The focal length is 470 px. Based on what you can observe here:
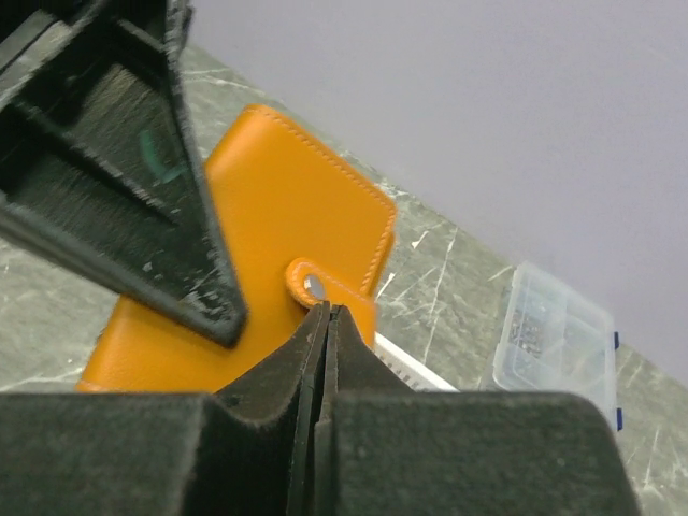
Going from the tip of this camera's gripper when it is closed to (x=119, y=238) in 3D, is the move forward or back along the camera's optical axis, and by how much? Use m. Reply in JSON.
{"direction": "back", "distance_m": 0.024}

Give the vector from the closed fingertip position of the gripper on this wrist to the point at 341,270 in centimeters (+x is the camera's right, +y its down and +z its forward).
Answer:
(0.3, -1.4, 1.8)

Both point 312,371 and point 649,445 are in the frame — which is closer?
point 312,371

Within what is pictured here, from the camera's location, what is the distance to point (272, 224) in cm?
15.5

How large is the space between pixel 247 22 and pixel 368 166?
0.266 meters

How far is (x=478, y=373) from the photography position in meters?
0.498

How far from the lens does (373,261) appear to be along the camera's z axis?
0.177m

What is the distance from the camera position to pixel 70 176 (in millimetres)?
122

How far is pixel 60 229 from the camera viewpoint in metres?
0.116

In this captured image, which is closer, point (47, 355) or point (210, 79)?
point (47, 355)

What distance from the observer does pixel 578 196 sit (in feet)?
1.841

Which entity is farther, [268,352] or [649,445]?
[649,445]

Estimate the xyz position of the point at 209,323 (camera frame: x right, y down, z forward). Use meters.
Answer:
(-0.039, 0.019, 0.134)

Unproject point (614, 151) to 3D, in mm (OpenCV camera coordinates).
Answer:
(303, -120, 516)

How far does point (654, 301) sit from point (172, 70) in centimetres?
63.7

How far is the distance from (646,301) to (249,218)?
605 mm

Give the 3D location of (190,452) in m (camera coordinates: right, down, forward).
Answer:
(-0.010, 0.013, 0.032)

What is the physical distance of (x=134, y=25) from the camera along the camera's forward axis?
0.433ft

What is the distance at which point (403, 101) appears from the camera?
1.996 ft

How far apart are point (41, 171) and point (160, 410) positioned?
0.113 meters

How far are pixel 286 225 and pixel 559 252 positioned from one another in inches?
21.39

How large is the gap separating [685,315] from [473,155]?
32.9cm

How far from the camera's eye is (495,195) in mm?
613

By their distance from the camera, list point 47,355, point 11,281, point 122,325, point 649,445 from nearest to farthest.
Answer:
point 122,325 < point 47,355 < point 11,281 < point 649,445

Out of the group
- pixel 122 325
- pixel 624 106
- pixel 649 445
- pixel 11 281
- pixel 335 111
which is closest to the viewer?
pixel 122 325

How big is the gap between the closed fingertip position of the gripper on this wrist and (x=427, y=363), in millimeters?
355

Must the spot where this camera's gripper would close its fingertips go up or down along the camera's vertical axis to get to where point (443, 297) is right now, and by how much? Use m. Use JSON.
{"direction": "down", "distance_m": 0.029}
